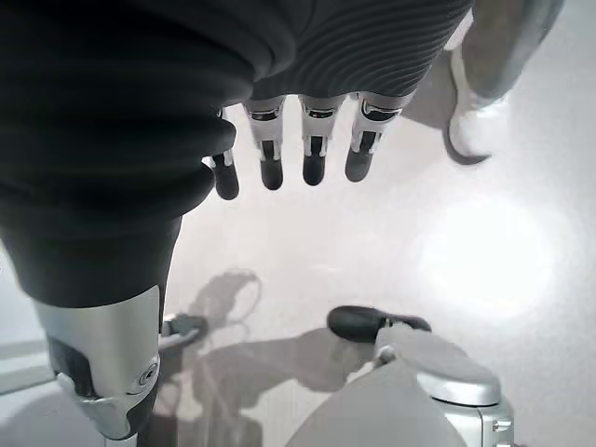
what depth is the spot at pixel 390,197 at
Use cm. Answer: 63.5 cm
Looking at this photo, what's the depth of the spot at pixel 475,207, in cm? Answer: 58.5 cm
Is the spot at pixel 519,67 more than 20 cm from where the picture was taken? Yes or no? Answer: Yes
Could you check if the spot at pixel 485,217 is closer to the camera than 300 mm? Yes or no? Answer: No
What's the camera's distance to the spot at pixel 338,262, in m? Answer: 0.649 m
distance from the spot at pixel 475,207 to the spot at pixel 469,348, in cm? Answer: 27.7 cm
